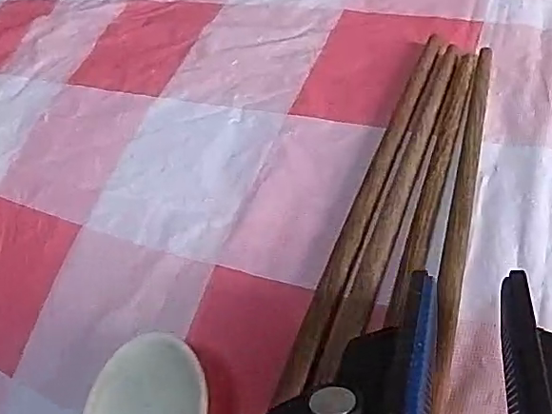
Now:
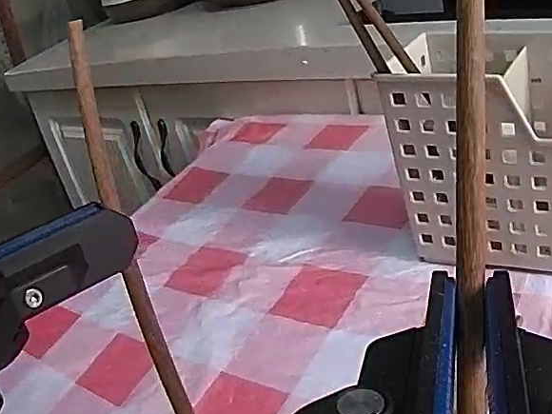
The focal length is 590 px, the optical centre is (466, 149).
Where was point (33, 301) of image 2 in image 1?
moved
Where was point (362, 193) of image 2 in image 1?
out of view
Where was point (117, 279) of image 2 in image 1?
out of view
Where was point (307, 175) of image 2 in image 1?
out of view
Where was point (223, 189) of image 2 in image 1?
out of view
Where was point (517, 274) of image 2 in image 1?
out of view
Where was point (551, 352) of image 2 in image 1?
on the gripper
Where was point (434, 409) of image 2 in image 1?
on the gripper
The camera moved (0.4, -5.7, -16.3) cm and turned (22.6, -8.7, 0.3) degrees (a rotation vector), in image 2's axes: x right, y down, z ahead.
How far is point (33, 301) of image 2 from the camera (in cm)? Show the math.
Match in image 1: it moved, so can't triangulate
Estimated depth ~ 11.8 cm
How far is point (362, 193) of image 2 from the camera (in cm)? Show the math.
Match in image 1: out of view, so can't triangulate
Estimated depth ~ 52.2 cm
